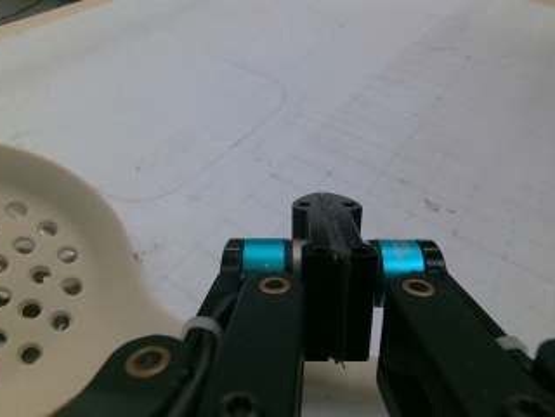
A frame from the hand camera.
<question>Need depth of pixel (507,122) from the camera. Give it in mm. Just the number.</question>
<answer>249</answer>
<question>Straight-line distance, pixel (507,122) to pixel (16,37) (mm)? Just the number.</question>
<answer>371</answer>
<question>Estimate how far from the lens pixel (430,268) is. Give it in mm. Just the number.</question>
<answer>73</answer>
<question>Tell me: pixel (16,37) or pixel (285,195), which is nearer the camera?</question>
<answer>pixel (285,195)</answer>
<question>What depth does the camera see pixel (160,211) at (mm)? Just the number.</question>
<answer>183</answer>
